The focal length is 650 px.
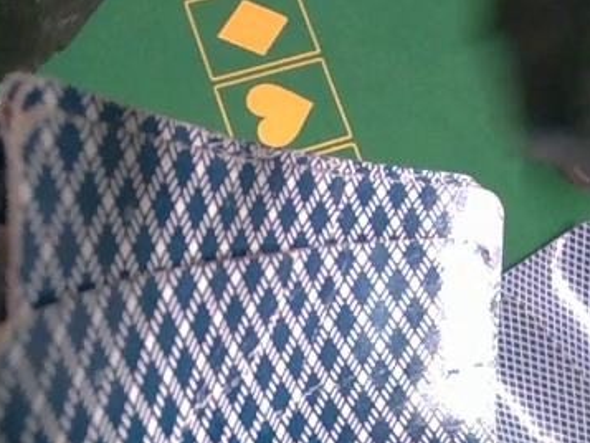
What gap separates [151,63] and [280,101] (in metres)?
0.06

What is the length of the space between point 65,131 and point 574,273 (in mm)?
299

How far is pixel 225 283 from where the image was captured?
59 mm

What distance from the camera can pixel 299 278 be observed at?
6.4 centimetres

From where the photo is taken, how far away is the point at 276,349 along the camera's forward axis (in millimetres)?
63

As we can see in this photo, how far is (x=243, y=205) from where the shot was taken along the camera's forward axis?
6.1 centimetres

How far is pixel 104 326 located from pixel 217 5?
0.951 ft

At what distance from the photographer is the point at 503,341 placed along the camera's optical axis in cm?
29.4

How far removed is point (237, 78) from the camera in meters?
0.31

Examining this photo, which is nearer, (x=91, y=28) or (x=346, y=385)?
(x=346, y=385)

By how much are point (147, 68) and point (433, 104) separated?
0.14m

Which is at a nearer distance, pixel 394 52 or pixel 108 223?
pixel 108 223

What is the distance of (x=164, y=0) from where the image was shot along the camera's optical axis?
12.36 inches

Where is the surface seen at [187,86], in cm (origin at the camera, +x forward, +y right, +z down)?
(30.6, -5.1, -6.3)

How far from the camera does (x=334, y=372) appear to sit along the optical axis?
66 mm

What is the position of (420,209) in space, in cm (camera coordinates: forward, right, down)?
(7.2, 1.4, -0.1)

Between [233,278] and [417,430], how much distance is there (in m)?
0.03

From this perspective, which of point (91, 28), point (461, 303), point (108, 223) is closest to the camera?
point (108, 223)

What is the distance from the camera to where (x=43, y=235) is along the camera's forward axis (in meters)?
0.05

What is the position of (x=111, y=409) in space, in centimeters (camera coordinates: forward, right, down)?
(5.2, -1.5, 1.5)

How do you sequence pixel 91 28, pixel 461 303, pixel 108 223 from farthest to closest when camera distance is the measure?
pixel 91 28 > pixel 461 303 > pixel 108 223

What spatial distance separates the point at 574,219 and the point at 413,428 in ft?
0.91

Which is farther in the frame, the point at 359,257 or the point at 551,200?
the point at 551,200
